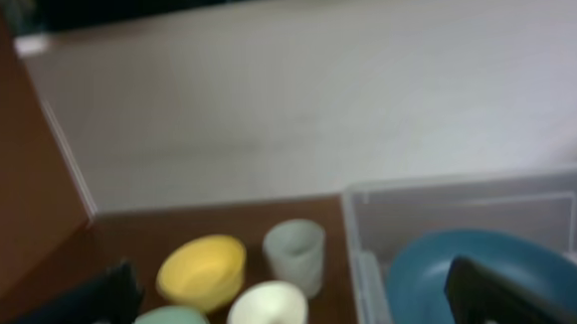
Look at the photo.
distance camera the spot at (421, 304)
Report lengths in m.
0.354 m

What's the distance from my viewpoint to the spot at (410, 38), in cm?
55.4 cm

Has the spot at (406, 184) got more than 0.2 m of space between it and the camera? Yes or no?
Yes

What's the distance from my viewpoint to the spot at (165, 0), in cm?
57.8 cm

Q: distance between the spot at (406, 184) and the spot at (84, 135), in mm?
643 mm

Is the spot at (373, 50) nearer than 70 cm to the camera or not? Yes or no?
Yes

